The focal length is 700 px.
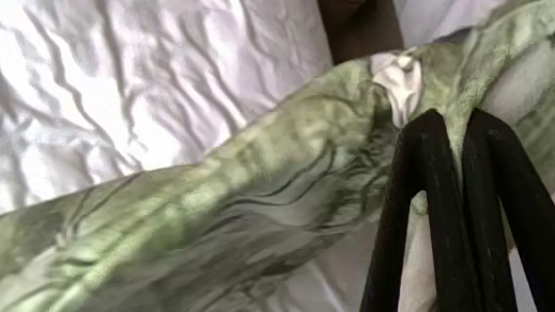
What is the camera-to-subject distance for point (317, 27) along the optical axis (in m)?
1.037

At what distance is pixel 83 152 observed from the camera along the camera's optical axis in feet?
2.443

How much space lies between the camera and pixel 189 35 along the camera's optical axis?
87.8cm

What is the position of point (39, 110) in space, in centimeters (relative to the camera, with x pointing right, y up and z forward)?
(-23.4, 4.5, 74.0)

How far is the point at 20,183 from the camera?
0.698m

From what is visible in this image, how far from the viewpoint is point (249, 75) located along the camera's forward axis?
90.2cm

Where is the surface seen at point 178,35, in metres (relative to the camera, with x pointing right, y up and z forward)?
(-0.116, 0.145, 0.868)

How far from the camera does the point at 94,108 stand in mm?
772

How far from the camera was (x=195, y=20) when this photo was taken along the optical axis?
0.892 metres

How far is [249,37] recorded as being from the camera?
3.043 ft

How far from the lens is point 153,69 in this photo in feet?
2.716

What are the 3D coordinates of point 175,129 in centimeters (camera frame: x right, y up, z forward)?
(-11.0, 2.9, 80.9)
